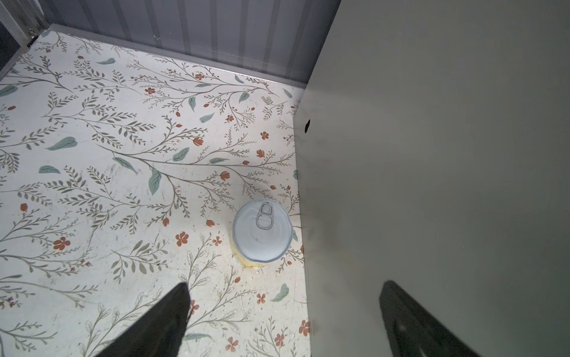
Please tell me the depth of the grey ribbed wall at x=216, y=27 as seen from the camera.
40.3 cm
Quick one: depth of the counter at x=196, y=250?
26.9 cm
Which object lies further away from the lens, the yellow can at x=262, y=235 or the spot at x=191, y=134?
The spot at x=191, y=134
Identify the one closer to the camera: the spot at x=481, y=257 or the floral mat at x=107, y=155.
The spot at x=481, y=257
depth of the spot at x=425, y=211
12.2 cm
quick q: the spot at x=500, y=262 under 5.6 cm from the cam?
No
